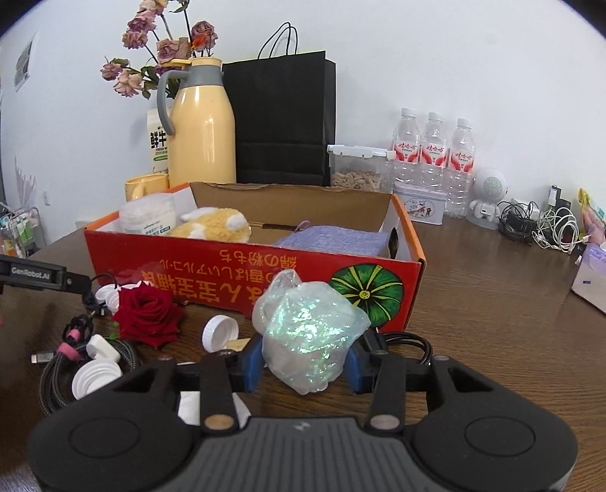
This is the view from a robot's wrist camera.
Please check if the crumpled iridescent plastic bag seen at (306, 332)'s width goes beyond 9 centimetres. Nope.
What depth would a depth sensor at the camera report for the yellow plush toy seen at (215, 227) (cm)? Answer in a sentence. Seen from the camera, the yellow plush toy seen at (215, 227) lies at a depth of 28.8 centimetres.
Which is closer to the camera if you compare the folded lilac cloth seen at (337, 238) and the crumpled iridescent plastic bag seen at (306, 332)? Answer in a sentence. Weighing the folded lilac cloth seen at (337, 238) against the crumpled iridescent plastic bag seen at (306, 332) for camera distance, the nearer is the crumpled iridescent plastic bag.
